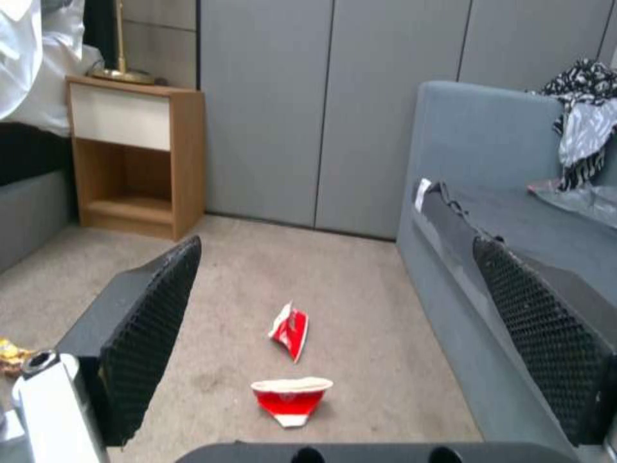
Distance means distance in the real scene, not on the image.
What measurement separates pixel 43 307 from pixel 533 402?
1.183 meters

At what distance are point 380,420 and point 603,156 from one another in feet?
3.955

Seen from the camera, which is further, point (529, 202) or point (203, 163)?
point (203, 163)

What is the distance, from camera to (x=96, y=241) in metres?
1.218

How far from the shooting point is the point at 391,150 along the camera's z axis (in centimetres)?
152.0

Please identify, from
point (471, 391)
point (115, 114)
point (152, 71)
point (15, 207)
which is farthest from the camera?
point (152, 71)

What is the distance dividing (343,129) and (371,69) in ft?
0.775

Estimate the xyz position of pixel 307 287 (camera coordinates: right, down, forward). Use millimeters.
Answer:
(-2, 154, 1148)

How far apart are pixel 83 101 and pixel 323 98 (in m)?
0.970

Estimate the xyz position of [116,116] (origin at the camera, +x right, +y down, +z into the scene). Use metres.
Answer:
(-0.726, -0.326, 1.182)

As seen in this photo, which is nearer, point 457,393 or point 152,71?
point 457,393

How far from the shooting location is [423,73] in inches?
55.41

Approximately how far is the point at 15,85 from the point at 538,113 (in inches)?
72.01

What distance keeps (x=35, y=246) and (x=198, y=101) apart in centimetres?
74.0

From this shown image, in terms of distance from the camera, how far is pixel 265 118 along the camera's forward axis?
152.0 centimetres

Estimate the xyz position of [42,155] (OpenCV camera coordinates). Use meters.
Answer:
(-0.930, -0.198, 1.087)

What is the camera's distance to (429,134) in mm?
1311

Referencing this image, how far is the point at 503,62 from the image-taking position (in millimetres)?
1370

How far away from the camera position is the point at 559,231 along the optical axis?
773 millimetres

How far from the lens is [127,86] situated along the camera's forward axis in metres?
1.147

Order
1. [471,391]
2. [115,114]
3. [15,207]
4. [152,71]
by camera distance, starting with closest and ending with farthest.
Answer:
[471,391]
[15,207]
[115,114]
[152,71]

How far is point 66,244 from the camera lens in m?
1.163
